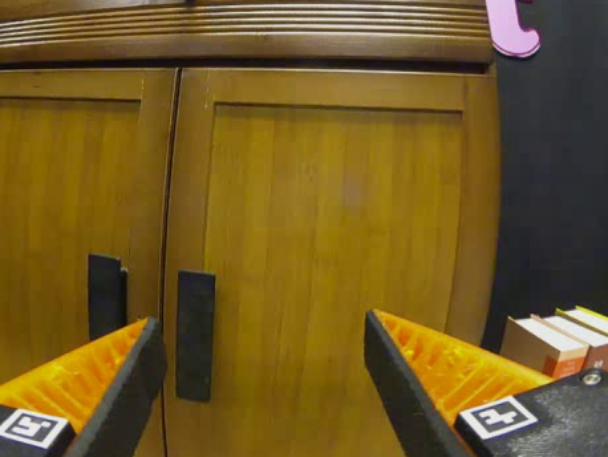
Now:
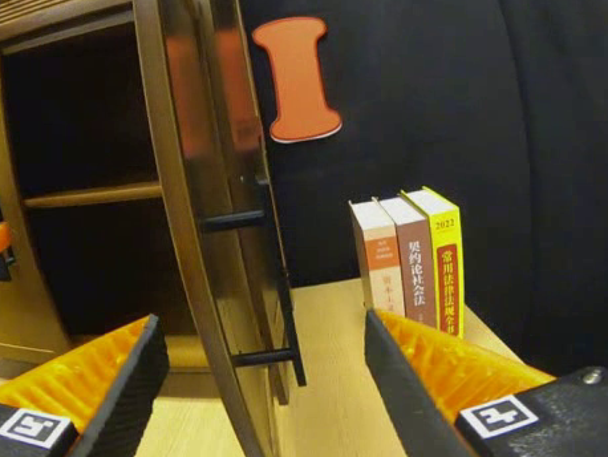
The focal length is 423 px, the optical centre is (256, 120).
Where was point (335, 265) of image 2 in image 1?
hidden
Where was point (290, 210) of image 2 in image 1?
hidden
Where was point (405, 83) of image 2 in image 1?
[543, 193]
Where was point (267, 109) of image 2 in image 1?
hidden
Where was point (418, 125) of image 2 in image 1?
[545, 239]
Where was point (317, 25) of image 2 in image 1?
hidden
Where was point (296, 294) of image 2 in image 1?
hidden
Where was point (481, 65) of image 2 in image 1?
out of view
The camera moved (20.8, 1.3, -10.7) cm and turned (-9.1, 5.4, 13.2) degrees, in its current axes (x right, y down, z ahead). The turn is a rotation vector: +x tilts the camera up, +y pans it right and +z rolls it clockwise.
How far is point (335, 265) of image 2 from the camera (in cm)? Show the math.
In image 1: hidden, so can't triangulate
Depth ≈ 90.4 cm
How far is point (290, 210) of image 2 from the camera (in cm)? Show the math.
In image 1: hidden, so can't triangulate
Depth ≈ 91.3 cm
